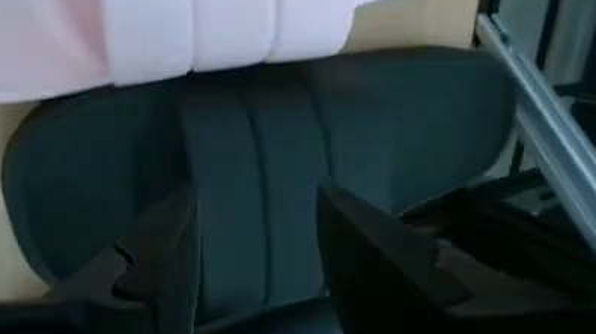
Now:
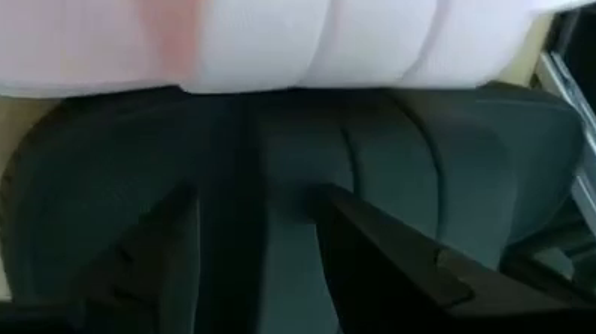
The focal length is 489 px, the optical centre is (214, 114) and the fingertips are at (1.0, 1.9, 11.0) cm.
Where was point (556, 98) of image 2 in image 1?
[484, 55]
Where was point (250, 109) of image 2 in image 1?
[174, 92]
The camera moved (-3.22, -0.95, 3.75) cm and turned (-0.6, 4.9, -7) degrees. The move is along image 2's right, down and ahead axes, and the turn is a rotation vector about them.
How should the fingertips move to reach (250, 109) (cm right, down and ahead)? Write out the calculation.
Match in image 1: (174, 92)
Lens distortion: small
Corrected for the turn = (174, 92) rotated by (0.6, -4.9, 7) degrees = (135, 79)
Disparity in x = 135 - 250 = -115 px
Pixels from centre = 135 - 214 = -79 px
Depth = (focal length * move right - pixels from centre * move ahead) / disparity = (489 * (-3.22) - (-79) * 3.75) / (-115) = (-1574.58 - (-296.25)) / (-115) = -1278.33 / (-115) = 11.1 cm
Right of the camera = (x - centre x) * depth / focal length = (250 - 214) * 11.1 / 489 = 0.8 cm
Down from the camera = (y - centre y) * depth / focal length = (109 - 114) * 11.1 / 489 = -0.1 cm
From the fingertips = (right, down, depth) - fingertips = (0.8, -0.1, 11.1) - (1.0, 1.9, 11.0) = (-0.2, -2.0, 0.1) cm
Between the fingers? no
